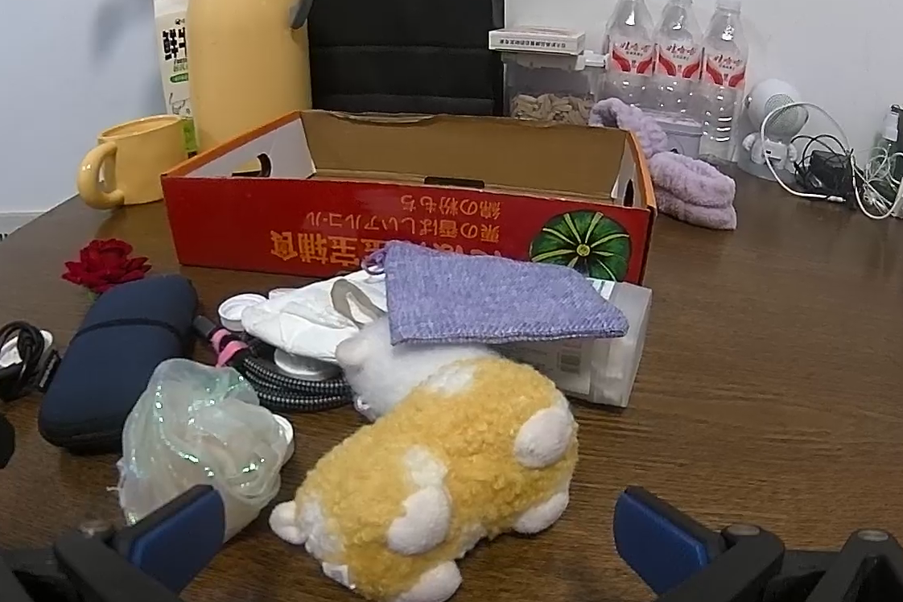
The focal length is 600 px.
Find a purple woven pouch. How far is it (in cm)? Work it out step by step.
Pixel: (444, 297)
Opposite edges: (386, 292), (599, 294)
Apparent size = sqrt((599 - 386)^2 + (294 - 292)^2) = 213 px
Actual size ≈ 9.8 cm
Distance from the camera = focal length * actual size / apparent size = 600 * 9.8 / 213 = 27.6 cm
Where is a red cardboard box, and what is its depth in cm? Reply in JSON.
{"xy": [310, 191], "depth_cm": 36.6}
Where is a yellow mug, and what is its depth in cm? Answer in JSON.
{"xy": [131, 152], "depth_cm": 53.7}
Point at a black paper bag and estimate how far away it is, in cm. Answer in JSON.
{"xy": [409, 3], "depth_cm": 63.7}
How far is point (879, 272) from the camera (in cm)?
43.9
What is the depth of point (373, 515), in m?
0.172
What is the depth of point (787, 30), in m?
0.613
